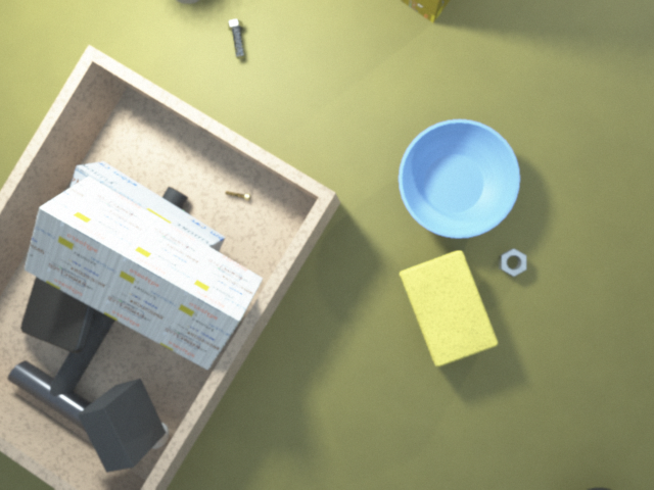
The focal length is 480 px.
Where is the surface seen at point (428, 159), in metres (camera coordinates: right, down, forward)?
(0.114, -0.095, 0.536)

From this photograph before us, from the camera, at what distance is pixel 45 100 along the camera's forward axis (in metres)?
0.59

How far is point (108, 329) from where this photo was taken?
555mm

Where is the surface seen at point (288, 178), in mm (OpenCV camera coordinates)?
(-38, -67, 482)

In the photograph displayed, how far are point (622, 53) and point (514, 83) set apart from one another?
0.400 ft

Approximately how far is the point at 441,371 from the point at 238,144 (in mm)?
328

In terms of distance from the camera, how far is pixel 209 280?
0.46 meters

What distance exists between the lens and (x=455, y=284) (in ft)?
1.63

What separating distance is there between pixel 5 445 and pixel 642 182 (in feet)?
2.38

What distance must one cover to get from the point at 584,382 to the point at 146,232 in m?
0.48

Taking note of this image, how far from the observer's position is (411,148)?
50.9cm

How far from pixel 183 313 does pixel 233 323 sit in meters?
0.05

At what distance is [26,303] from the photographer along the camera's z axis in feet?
1.91

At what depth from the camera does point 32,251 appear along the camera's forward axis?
44.6 centimetres

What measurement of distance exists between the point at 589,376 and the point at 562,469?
0.344ft

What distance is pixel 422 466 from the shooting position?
1.745 ft

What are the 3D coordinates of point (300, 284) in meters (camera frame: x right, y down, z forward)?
(-0.029, 0.045, 0.552)

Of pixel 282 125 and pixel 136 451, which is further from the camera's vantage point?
pixel 282 125

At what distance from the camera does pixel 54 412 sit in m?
0.57
